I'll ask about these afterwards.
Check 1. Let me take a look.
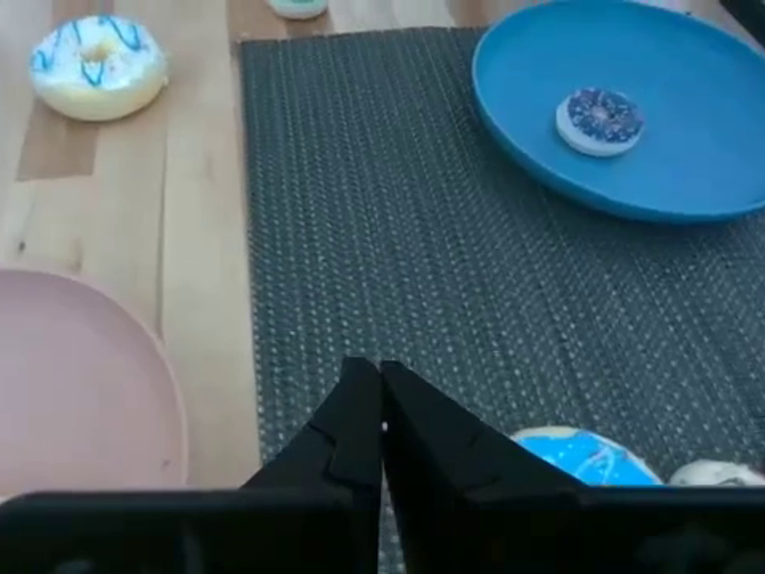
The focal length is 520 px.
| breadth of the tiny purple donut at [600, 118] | 5.0cm |
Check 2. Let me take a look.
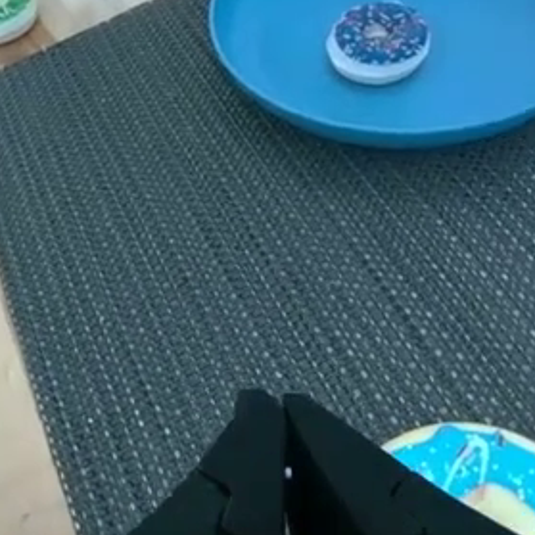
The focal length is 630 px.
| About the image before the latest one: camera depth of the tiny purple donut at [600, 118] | 31.8cm |
